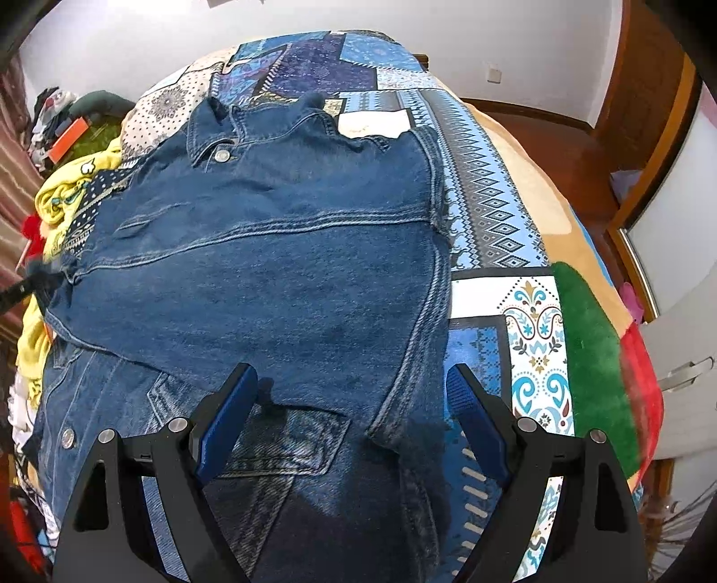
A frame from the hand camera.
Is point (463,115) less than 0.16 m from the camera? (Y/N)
N.
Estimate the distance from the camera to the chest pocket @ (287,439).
Depth: 0.104 m.
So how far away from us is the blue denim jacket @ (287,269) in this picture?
Looks like 0.148 m.
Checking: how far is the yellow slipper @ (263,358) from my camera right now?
I'd need a view that shows the yellow slipper, and this one doesn't.
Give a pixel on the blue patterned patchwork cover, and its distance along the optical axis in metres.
(488,210), 0.189 m
